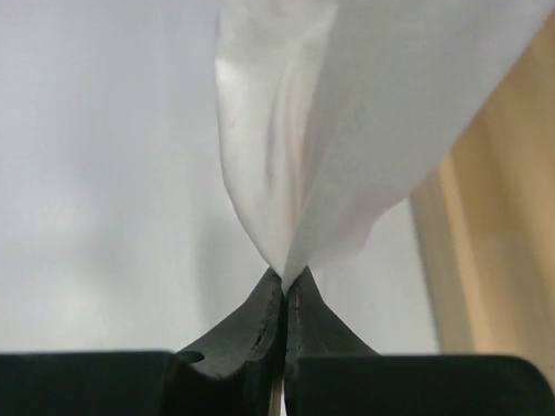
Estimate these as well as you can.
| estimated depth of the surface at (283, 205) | 11.6 centimeters |
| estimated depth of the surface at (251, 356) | 7.4 centimeters |
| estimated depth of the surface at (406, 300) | 34.8 centimeters |
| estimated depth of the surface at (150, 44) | 38.8 centimeters |
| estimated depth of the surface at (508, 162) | 39.2 centimeters |
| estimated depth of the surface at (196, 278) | 33.6 centimeters |
